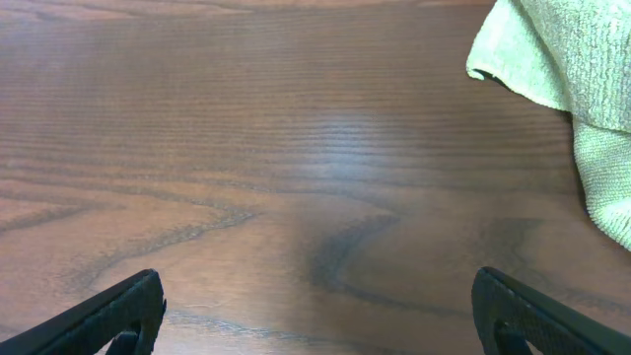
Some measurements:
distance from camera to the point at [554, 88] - 7.9 inches
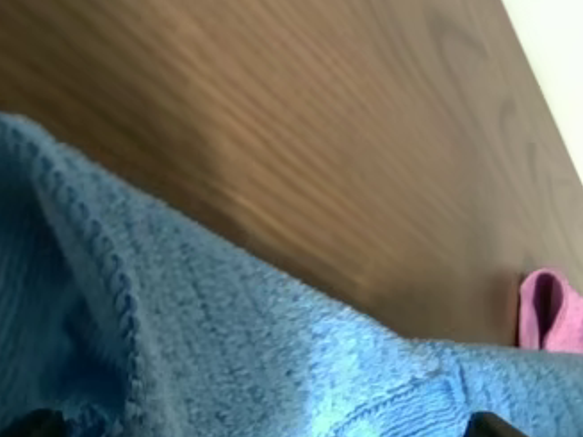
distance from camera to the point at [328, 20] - 9.2 inches
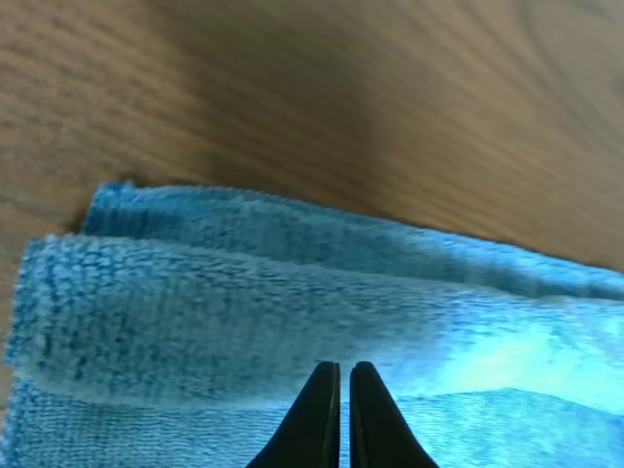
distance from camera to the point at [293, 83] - 5.9 inches
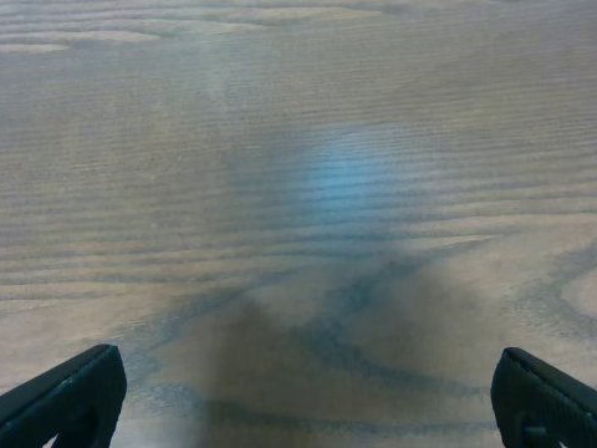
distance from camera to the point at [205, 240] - 8.2 inches
